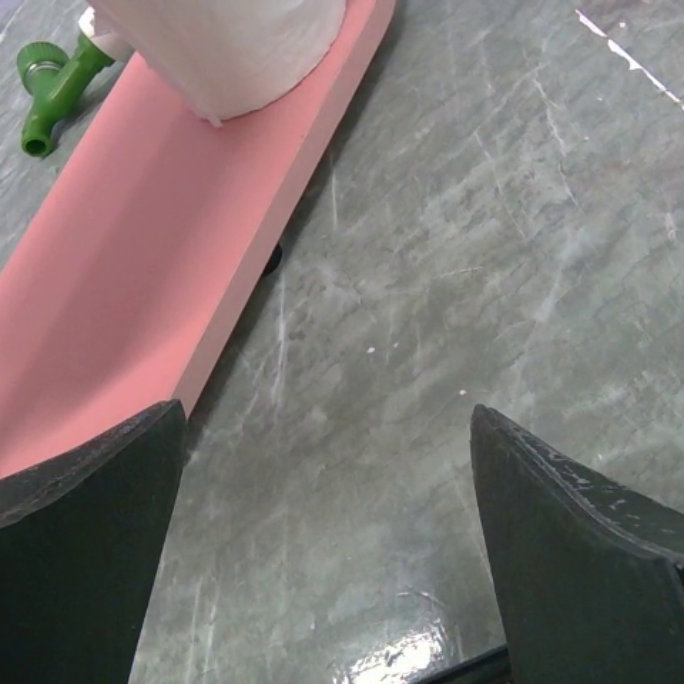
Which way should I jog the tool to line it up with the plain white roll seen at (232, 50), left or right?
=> Should be left.
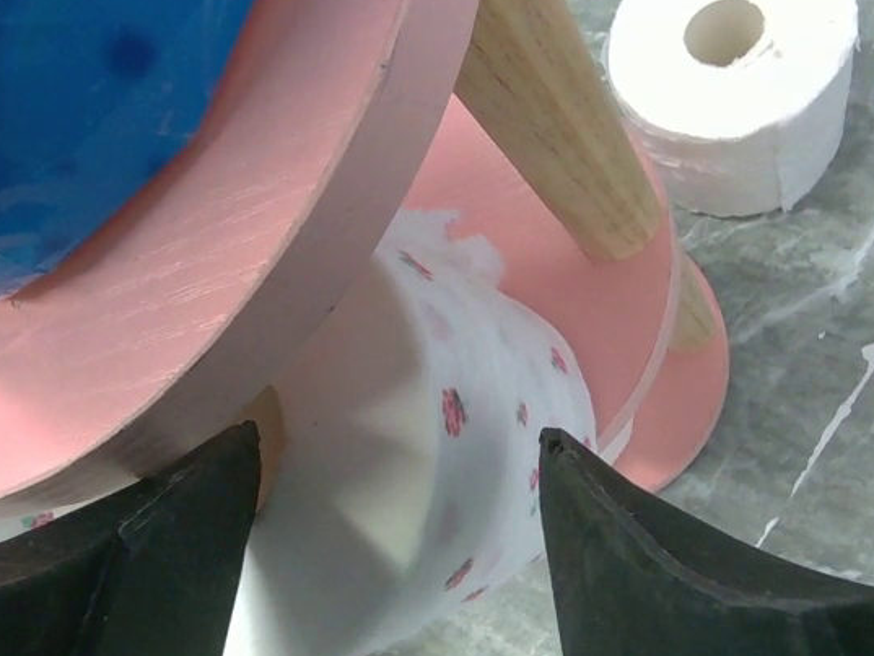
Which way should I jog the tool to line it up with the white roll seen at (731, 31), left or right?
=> Should be right.
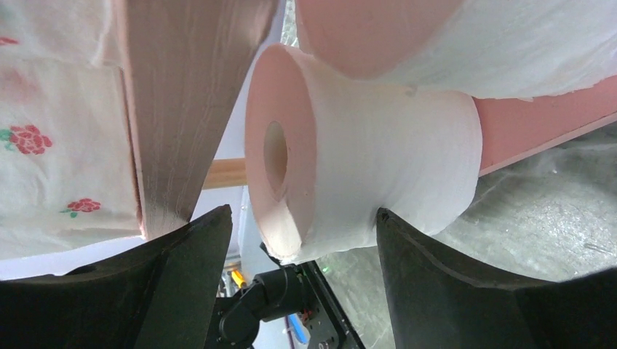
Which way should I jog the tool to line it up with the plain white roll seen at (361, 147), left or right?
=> Should be right.
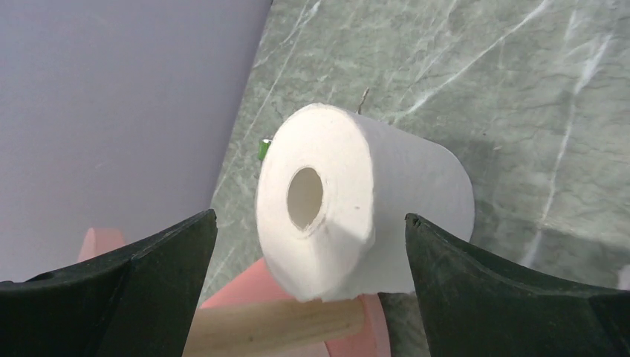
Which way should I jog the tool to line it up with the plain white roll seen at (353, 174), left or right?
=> Should be right.
